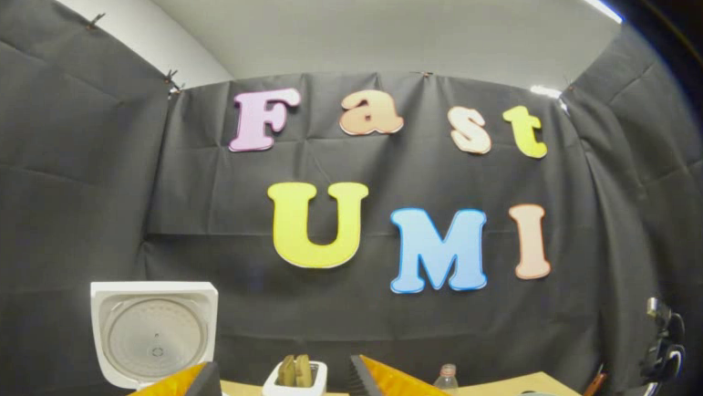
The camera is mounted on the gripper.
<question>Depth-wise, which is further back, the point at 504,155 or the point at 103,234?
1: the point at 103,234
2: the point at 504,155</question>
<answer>2: the point at 504,155</answer>
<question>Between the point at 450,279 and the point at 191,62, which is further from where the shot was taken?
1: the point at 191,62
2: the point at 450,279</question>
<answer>1: the point at 191,62</answer>
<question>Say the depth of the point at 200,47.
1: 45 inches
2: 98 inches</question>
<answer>2: 98 inches</answer>
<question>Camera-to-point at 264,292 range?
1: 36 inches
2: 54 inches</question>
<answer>1: 36 inches</answer>
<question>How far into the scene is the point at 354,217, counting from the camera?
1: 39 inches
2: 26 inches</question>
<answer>1: 39 inches</answer>
